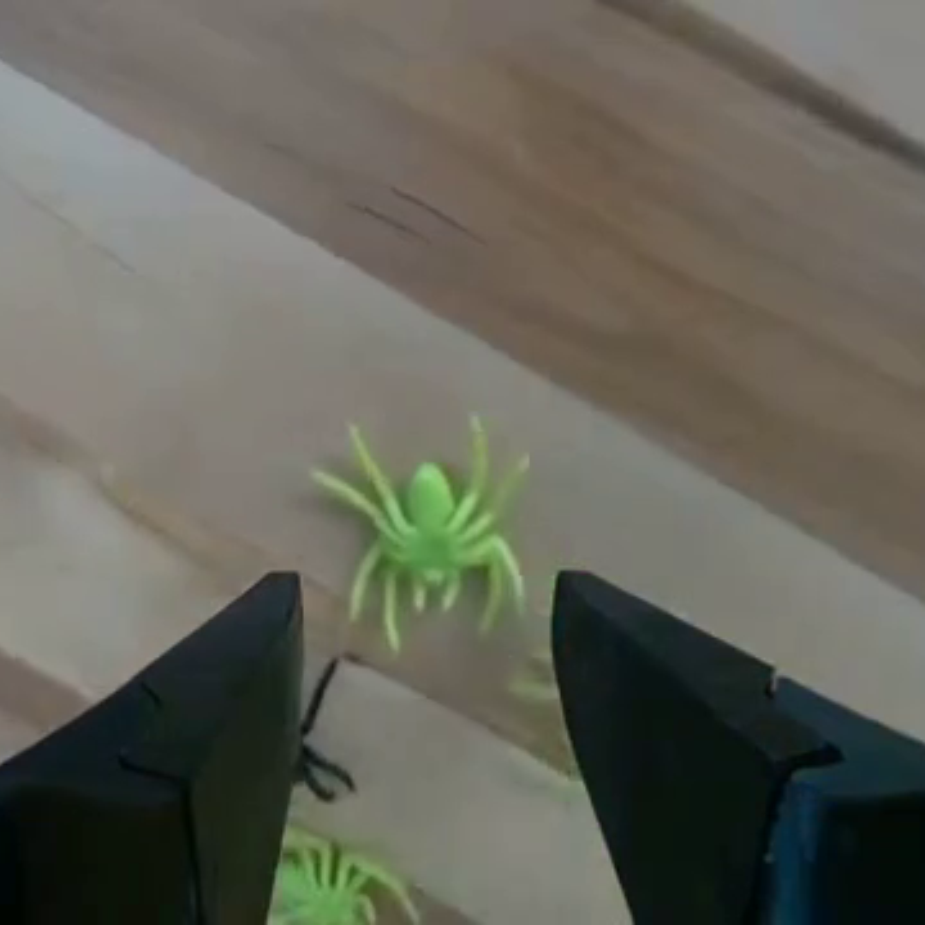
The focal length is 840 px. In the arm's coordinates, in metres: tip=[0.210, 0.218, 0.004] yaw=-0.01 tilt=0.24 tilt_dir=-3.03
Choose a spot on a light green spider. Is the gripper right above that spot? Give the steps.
Light green spider: pixel (438, 540)
Where the gripper would land: (453, 559)
Offset right in the picture ≈ -0.003 m
Offset up in the picture ≈ 0.002 m
Picture right, in the arm's axes = (cos(yaw), sin(yaw)) = (cos(-0.01), sin(-0.01)) = (1.000, -0.010)
Picture up, in the arm's axes = (-sin(yaw), cos(yaw)) = (0.010, 1.000)
Move = offset right × picture right + offset up × picture up = -0.003 × (1.000, -0.010) + 0.002 × (0.010, 1.000) = (-0.003, 0.002) m
Target = tip + move = (0.210, 0.218) + (-0.003, 0.002) = (0.207, 0.220) m
Distance to move = √((-0.003)² + 0.002²) = 0.004 m
Lined up (within 0.02 m)? 0.004 < 0.02, so yes
